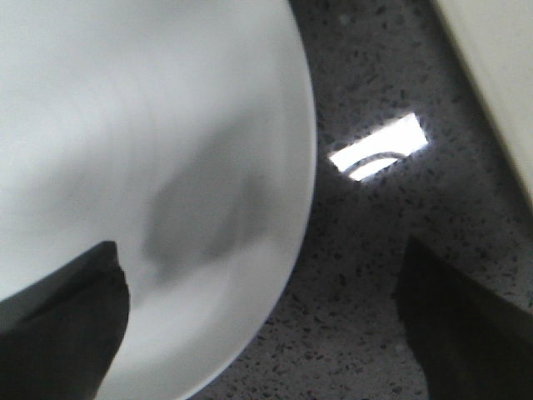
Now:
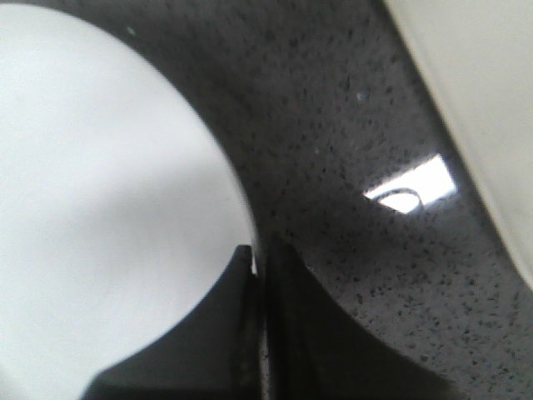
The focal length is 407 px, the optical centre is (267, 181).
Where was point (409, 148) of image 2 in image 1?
[407, 88]
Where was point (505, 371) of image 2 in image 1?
hidden
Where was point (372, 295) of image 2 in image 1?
[358, 275]
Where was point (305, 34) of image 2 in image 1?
out of view
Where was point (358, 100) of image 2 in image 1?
[341, 24]
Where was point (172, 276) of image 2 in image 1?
hidden
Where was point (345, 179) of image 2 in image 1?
[324, 130]
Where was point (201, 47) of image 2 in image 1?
out of view
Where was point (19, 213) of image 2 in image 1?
out of view
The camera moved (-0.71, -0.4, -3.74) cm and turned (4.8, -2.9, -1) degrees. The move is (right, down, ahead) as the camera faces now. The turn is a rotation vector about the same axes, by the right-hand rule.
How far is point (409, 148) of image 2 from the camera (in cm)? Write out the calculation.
Match in image 1: (407, 88)
Lens distortion: small
With the camera's turn undone = (407, 88) rotated by (-4.8, 2.9, 1) degrees = (429, 125)
Shift in y = 125 - 148 = -23 px
Pixels from centre = 125 - 181 = -56 px
Depth = (focal length × move down - pixels from centre × move ahead) / shift = (407 × (-0.4) - (-56) × (-3.74)) / (-23) = (-162.8 - 209.44) / (-23) = -372.24 / (-23) = 16.2 cm
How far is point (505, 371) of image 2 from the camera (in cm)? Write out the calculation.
Match in image 1: hidden, so can't triangulate
Depth by eye ≈ 16.2 cm
